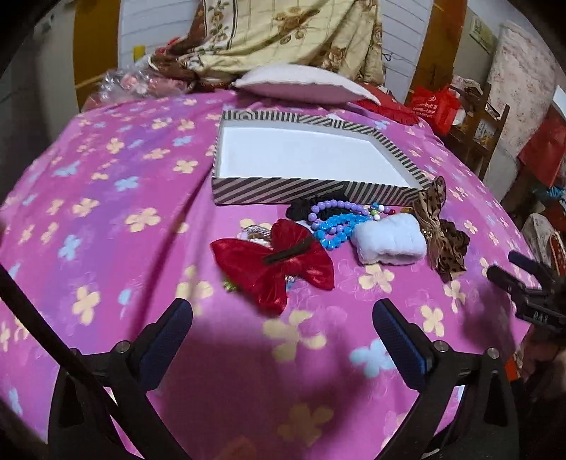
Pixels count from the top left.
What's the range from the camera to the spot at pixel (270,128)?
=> 0.382 m
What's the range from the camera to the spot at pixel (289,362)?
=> 0.141 m
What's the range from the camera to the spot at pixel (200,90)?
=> 0.691 m
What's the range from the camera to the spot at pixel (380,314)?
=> 0.095 m
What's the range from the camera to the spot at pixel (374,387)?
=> 0.131 m
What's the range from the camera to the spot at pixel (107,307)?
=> 0.139 m
